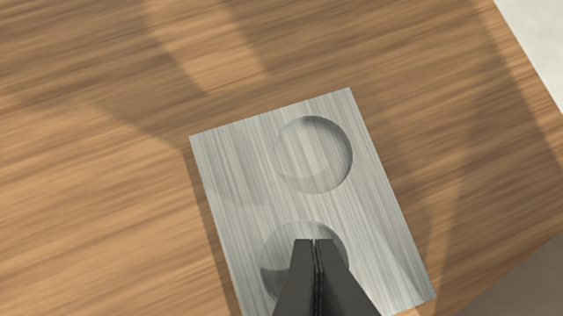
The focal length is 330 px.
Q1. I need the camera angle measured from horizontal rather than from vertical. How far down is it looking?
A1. approx. 77°

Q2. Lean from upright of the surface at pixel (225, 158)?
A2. approx. 90°

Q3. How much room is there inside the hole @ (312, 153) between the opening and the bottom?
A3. approx. 0.008 m

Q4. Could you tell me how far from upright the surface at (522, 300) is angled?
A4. approx. 0°

